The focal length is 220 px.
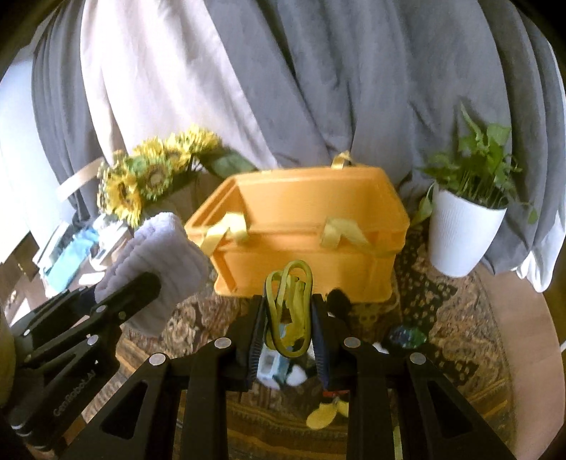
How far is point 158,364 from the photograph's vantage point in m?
0.059

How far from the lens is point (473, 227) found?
23.0 cm

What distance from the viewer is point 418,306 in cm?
27.7

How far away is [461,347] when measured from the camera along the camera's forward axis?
20.0cm

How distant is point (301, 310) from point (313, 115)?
378 millimetres

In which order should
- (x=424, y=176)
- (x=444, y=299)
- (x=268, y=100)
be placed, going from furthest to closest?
(x=424, y=176), (x=268, y=100), (x=444, y=299)

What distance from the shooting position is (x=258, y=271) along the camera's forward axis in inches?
12.52

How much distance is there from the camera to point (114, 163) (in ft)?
1.096

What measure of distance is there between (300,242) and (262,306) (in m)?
0.159

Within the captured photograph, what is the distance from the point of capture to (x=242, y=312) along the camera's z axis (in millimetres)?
328

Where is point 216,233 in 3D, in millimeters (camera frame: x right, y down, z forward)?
(-82, 4, 264)

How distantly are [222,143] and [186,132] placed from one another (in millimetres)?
96

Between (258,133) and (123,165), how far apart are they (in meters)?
0.313

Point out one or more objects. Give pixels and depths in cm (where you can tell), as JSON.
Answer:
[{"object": "dark ball", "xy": [407, 335], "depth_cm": 19.7}, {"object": "tissue pack", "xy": [272, 367], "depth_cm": 20.3}, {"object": "Mickey plush", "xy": [326, 412], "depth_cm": 17.5}, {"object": "towel", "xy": [162, 262], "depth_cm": 12.7}, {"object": "yellow elastic band", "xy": [289, 308]}]

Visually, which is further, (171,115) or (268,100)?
(171,115)

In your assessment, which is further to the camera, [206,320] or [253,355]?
[206,320]

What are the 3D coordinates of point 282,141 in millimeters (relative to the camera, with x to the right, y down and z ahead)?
(-1, -209, 491)

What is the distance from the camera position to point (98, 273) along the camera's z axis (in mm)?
460
